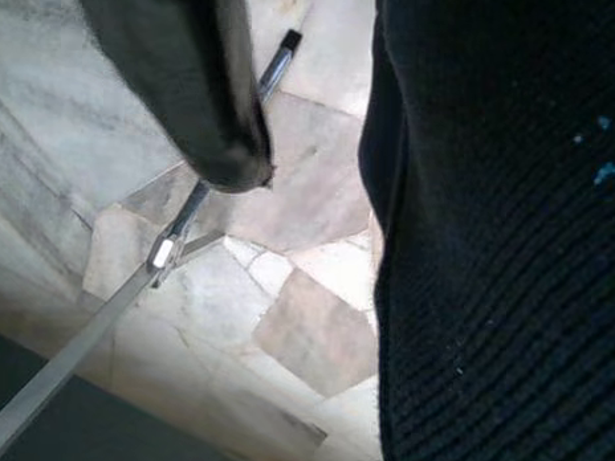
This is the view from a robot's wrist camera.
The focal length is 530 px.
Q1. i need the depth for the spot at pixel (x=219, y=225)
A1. 956mm

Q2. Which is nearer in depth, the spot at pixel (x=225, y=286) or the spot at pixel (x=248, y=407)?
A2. the spot at pixel (x=225, y=286)

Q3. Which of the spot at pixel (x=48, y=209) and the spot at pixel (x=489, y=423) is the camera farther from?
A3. the spot at pixel (x=48, y=209)

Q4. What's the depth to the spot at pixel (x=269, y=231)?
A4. 935mm

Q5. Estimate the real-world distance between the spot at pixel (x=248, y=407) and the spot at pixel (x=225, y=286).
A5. 343mm

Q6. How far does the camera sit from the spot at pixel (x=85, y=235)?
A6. 1046mm

